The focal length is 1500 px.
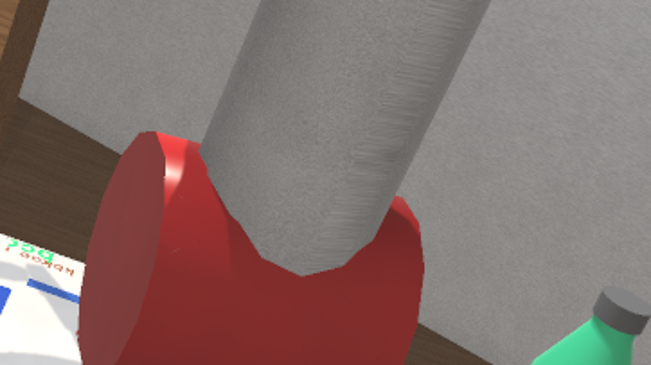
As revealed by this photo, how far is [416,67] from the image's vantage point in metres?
0.569

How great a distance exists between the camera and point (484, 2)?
0.575m

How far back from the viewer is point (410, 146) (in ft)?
1.962

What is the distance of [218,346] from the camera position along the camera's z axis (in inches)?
23.48

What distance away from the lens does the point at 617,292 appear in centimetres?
83.4

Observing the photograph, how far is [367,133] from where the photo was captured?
0.576 metres

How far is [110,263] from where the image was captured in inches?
25.03
